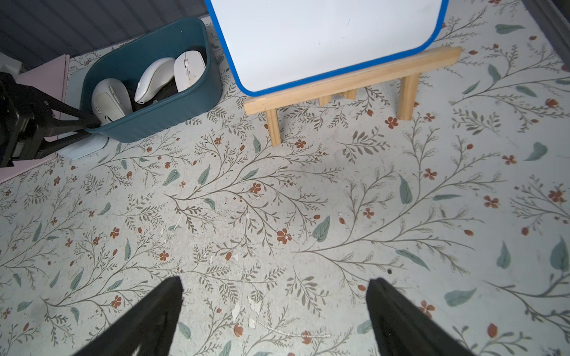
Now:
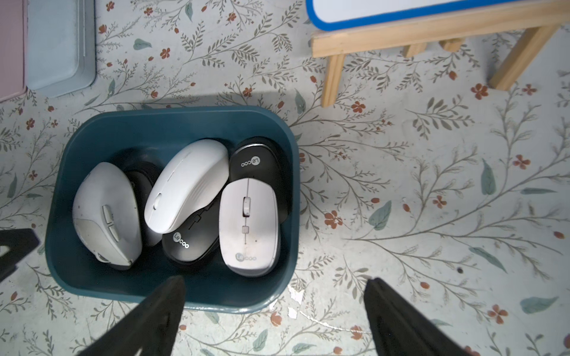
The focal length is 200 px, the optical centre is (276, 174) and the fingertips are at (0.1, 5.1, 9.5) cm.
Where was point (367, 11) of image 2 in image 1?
[280, 81]
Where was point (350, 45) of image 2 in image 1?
[269, 104]
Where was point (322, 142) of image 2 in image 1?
[274, 173]
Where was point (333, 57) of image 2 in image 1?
[267, 111]
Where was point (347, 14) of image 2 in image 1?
[267, 84]
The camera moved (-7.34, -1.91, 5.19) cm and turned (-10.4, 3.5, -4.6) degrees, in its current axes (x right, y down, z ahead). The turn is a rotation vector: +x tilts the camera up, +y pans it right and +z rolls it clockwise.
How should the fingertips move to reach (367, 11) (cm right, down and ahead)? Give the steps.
Same point in image 1: (280, 81)
Lens distortion: small
With the camera's turn undone = (280, 81) rotated by (10.4, -3.5, 4.6) degrees = (277, 33)
Shift in x = 277 - 367 = -90 px
Pixels from centre = 277 - 276 = 1 px
Depth = (focal length × move right - pixels from centre × move ahead) / shift = (200 × (-7.34) - 1 × 5.19) / (-90) = (-1468 - 5.19) / (-90) = -1473.19 / (-90) = 16.4 cm
Right of the camera ≈ 7.5 cm
Down from the camera ≈ -12.5 cm
Offset = (right, down, depth) - fingertips = (7.5, -12.5, 16.4) - (0.1, 5.1, 9.5) = (7.4, -17.6, 6.9) cm
Between the fingers? no
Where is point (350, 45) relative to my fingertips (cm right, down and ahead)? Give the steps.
Same point in image 1: (269, 104)
Lens distortion: small
With the camera's turn undone = (269, 104) rotated by (10.4, -3.5, 4.6) degrees = (263, 59)
Shift in x = 263 - 350 = -87 px
Pixels from centre = 263 - 276 = -13 px
Depth = (focal length × move right - pixels from centre × move ahead) / shift = (200 × (-7.34) - (-13) × 5.19) / (-87) = (-1468 - (-67.47)) / (-87) = -1400.53 / (-87) = 16.1 cm
Right of the camera ≈ 6.0 cm
Down from the camera ≈ -9.7 cm
Offset = (right, down, depth) - fingertips = (6.0, -9.7, 16.1) - (0.1, 5.1, 9.5) = (5.9, -14.8, 6.6) cm
Between the fingers? no
